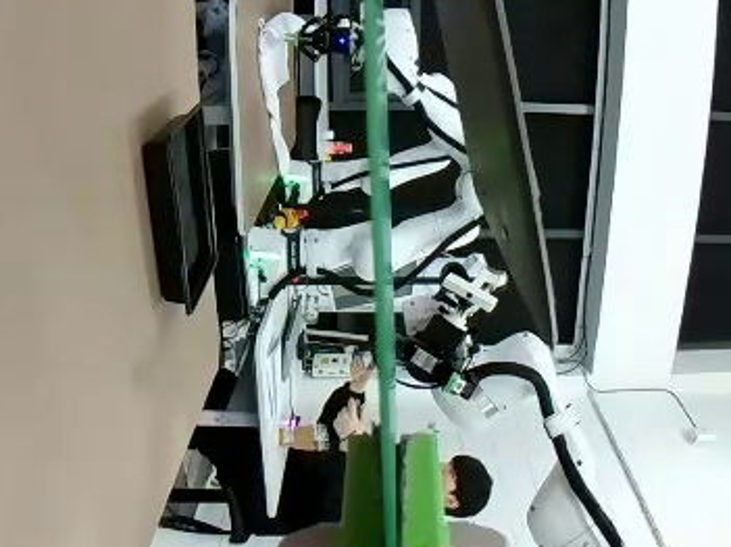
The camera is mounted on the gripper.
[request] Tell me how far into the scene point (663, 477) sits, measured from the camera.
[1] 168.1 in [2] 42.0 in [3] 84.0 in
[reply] [1]
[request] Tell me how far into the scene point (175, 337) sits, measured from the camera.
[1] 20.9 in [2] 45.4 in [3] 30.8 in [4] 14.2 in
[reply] [3]
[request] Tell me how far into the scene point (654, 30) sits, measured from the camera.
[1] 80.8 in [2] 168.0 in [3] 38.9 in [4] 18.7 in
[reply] [2]
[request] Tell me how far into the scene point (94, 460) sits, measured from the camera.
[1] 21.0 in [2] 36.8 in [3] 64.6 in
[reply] [1]
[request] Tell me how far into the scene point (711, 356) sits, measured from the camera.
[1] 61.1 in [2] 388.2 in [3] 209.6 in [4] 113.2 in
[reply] [3]
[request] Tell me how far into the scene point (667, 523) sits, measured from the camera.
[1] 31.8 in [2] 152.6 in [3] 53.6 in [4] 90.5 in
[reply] [2]
